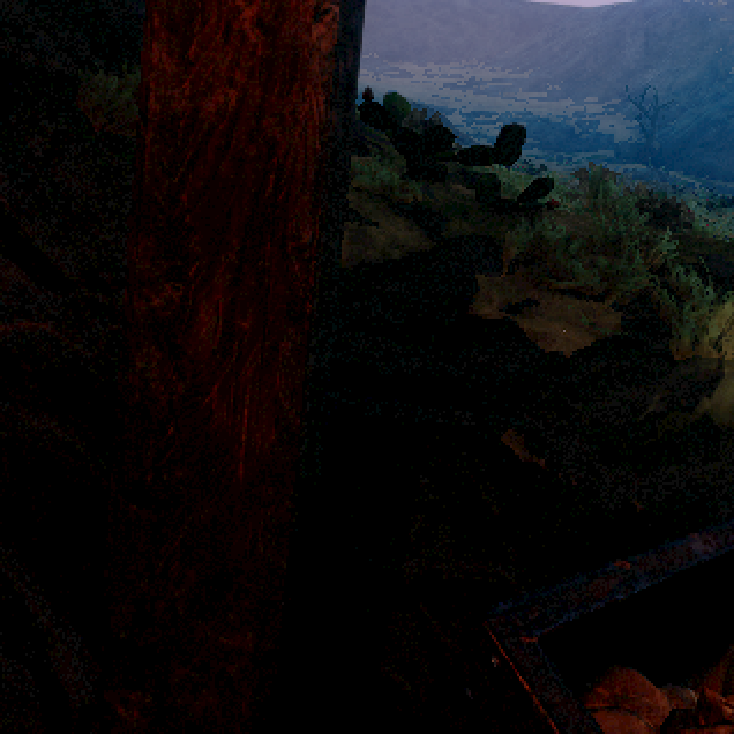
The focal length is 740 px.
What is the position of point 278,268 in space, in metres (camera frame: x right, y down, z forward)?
(-0.11, -0.14, 0.97)

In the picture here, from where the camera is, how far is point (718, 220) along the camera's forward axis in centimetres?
1572

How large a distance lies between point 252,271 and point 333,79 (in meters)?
0.27

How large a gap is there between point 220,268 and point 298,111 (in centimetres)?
23

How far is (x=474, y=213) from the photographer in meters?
3.91

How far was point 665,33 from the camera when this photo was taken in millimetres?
72037

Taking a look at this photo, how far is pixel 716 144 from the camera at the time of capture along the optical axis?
4983 cm

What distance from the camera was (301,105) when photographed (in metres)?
0.91

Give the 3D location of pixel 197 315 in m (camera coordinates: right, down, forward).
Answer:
(-0.22, -0.08, 1.01)

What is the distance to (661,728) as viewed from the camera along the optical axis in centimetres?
107

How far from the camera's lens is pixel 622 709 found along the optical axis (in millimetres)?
1119

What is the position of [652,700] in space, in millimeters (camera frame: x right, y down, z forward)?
(423, 477, 1126)

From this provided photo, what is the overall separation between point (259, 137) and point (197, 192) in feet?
0.36

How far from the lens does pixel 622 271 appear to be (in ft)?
10.8

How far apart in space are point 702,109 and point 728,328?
62.6 metres

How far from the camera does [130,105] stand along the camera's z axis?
125 inches
